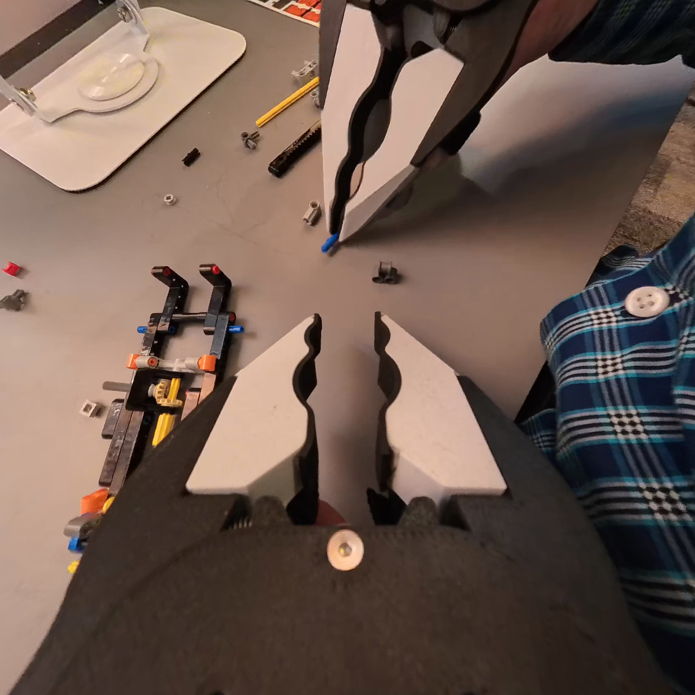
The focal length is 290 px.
[request] What distance is pixel column 194, row 491 from the camera at?
[reply] 62mm.
[request] Pixel column 137, row 62 is less than 600mm from camera, true?
[reply] Yes.
[request] Camera distance of pixel column 655, row 515?
[reply] 78mm.
[request] How far does the camera sit from pixel column 202, row 121?
[reply] 257mm.
[request] Find the depth of pixel column 22, row 108.
[reply] 253mm.
[request] Say which is nearer to the lens: pixel column 417, row 38 or pixel column 576, row 356.
[reply] Pixel column 576, row 356.
[request] What is the distance between pixel column 655, row 515 and pixel column 202, row 121, measured point to point?
[reply] 368mm.
[request] If I drew a straight line from pixel column 417, row 38 to pixel column 576, row 356, how long would it be?
[reply] 163mm.
